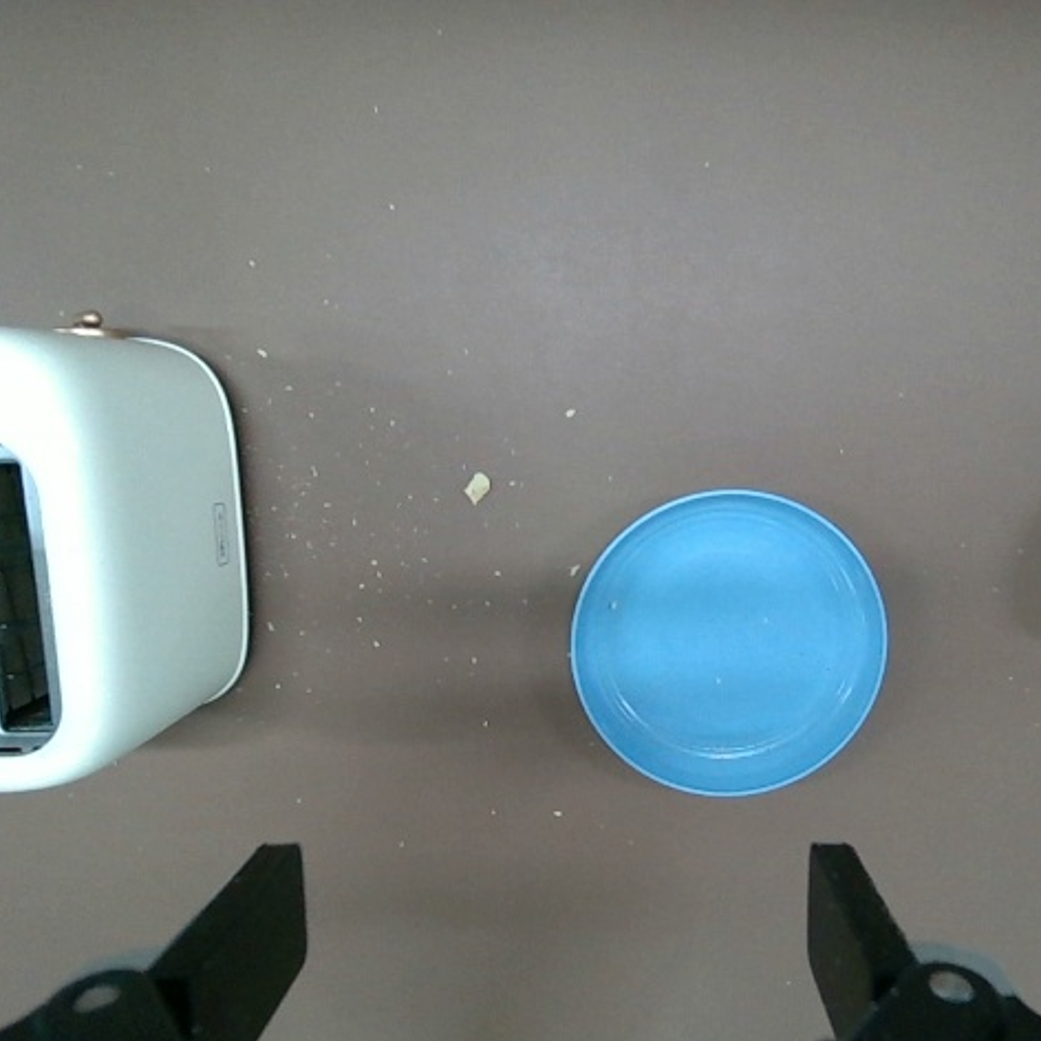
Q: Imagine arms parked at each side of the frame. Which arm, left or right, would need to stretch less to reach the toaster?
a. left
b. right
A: a
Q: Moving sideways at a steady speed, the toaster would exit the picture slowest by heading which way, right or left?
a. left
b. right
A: b
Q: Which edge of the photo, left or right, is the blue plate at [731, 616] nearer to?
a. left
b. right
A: b
